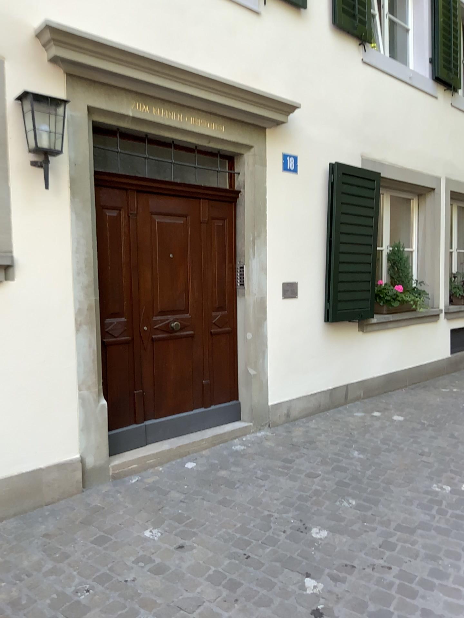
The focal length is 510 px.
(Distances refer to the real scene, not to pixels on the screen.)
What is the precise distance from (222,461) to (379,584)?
1568 mm

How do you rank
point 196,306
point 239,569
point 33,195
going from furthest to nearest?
point 196,306
point 33,195
point 239,569

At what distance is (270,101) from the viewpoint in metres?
4.13

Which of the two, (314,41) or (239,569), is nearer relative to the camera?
(239,569)

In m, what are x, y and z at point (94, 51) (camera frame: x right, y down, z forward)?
(-0.84, -1.55, 3.11)

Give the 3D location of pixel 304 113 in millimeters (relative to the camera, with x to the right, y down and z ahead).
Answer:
(658, -1784, 4734)

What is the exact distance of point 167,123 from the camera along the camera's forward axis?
366 centimetres

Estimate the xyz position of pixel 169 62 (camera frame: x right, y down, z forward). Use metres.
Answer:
(-0.43, -1.64, 3.46)

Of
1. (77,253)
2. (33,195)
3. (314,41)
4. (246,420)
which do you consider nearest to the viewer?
(33,195)

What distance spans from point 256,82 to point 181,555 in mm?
3504

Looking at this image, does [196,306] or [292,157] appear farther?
[292,157]

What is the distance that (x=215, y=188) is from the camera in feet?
13.8

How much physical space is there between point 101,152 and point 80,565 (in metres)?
2.48

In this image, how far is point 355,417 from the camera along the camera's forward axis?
15.5 ft

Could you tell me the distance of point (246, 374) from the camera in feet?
14.7

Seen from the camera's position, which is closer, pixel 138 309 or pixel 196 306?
pixel 138 309

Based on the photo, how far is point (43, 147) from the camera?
3012 millimetres

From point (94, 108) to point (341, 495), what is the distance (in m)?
2.90

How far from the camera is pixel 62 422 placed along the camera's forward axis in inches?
126

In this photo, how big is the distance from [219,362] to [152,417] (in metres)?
0.77

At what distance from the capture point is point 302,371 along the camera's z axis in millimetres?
4840

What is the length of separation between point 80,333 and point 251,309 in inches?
63.7

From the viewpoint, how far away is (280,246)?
14.8 ft
